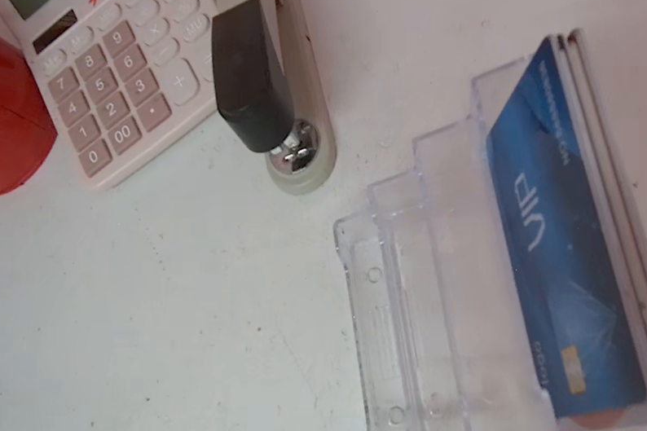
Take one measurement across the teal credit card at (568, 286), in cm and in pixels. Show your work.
Physical size ≈ 8.5 cm
Edge pixels: (518, 84), (599, 412)
Size in pixels = √((599 − 518)² + (412 − 84)²) = 338 px
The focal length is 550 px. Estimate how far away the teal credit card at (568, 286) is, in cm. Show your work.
Depth = focal length × physical size / size in pixels = 550 × 8.5 / 338 = 13.8 cm
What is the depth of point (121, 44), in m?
0.32
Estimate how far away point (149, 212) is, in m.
0.31
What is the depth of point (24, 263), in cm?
33.2
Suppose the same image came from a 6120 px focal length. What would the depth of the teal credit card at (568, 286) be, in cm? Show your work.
Depth = focal length × physical size / size in pixels = 6120 × 8.5 / 338 = 153.9 cm
